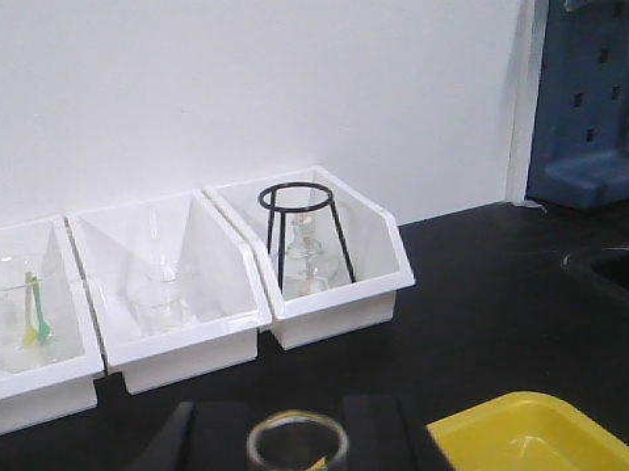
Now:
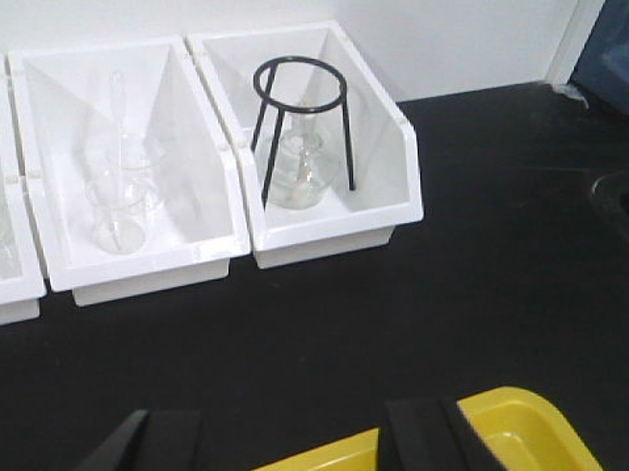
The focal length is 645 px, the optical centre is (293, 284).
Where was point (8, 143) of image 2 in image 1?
[70, 262]
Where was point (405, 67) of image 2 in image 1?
[383, 199]
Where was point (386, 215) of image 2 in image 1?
[384, 283]
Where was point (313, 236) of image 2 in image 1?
[324, 305]
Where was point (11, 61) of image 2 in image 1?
[68, 217]
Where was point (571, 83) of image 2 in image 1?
[528, 198]
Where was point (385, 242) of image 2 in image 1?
[390, 317]
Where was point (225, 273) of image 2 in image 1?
[254, 354]
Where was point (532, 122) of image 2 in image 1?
[501, 227]
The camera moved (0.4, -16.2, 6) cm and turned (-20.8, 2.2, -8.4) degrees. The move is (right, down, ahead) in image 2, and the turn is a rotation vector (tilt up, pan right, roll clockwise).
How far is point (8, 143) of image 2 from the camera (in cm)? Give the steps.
In image 1: (70, 262)
Lens distortion: small
Without the rotation = (70, 262) rotated by (20.8, -2.2, 8.4) degrees = (44, -28)
Disparity in y = -28 - 143 = -171 px
Pixels from centre = -28 - 284 = -312 px
Depth = (focal length * move down - pixels from centre * move ahead) / disparity = (645 * (-16.2) - (-312) * 6) / (-171) = (-10449 - (-1872)) / (-171) = -8577 / (-171) = 50.2 cm
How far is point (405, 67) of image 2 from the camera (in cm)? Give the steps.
In image 1: (383, 199)
Lens distortion: small
Without the rotation = (383, 199) rotated by (20.8, -2.2, 8.4) degrees = (398, -46)
Disparity in y = -46 - 67 = -113 px
Pixels from centre = -46 - 284 = -330 px
Depth = (focal length * move down - pixels from centre * move ahead) / disparity = (645 * (-16.2) - (-330) * 6) / (-113) = (-10449 - (-1980)) / (-113) = -8469 / (-113) = 74.9 cm
